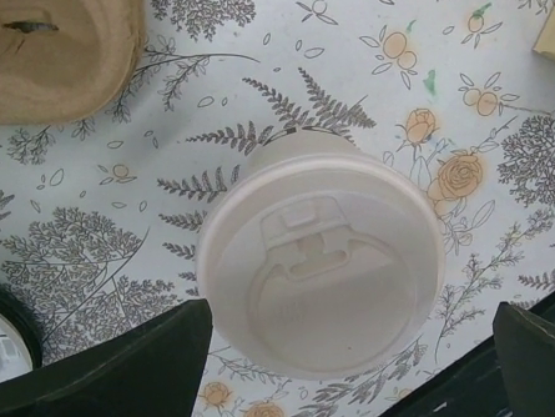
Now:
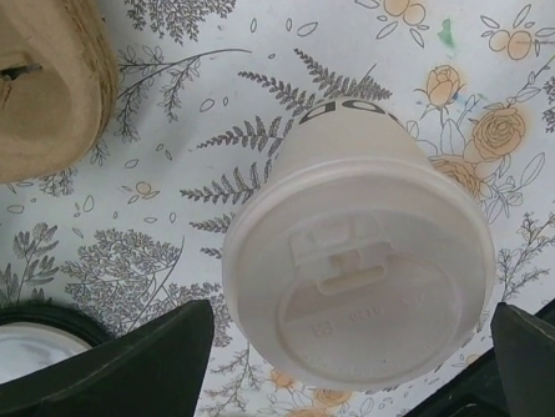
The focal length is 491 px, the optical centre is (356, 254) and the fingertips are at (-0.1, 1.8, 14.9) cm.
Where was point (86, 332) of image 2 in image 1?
[17, 315]
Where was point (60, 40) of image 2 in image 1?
out of view
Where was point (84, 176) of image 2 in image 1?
[60, 148]
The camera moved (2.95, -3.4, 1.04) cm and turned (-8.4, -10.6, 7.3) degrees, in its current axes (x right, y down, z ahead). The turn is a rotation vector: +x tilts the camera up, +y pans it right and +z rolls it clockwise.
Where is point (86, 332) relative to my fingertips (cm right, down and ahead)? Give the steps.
In image 1: (17, 315)
Lens distortion: small
Without the rotation = (17, 315) rotated by (8.4, 10.6, -7.3) degrees = (145, 273)
Disparity in x = 145 - 86 = 59 px
Pixels from centre = 145 - 356 = -211 px
Depth = (focal length · move right - pixels from centre · move ahead) / disparity = (491 · 2.95 - (-211) · 1.04) / 59 = (1448.45 - (-219.44)) / 59 = 1667.89 / 59 = 28.3 cm
Right of the camera ≈ -15.8 cm
Down from the camera ≈ 4.6 cm
Offset = (right, down, depth) - fingertips = (-15.8, 4.6, 28.3) - (-0.1, 1.8, 14.9) = (-15.7, 2.8, 13.4) cm
Would closing now pinch that exact spot? no
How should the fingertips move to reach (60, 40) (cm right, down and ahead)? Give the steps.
In image 1: out of view, so can't triangulate
Depth ≈ 15.5 cm
Right of the camera ≈ -9.5 cm
Down from the camera ≈ -6.8 cm
Offset = (right, down, depth) - fingertips = (-9.5, -6.8, 15.5) - (-0.1, 1.8, 14.9) = (-9.4, -8.6, 0.6) cm
Would closing now pinch that exact spot? no
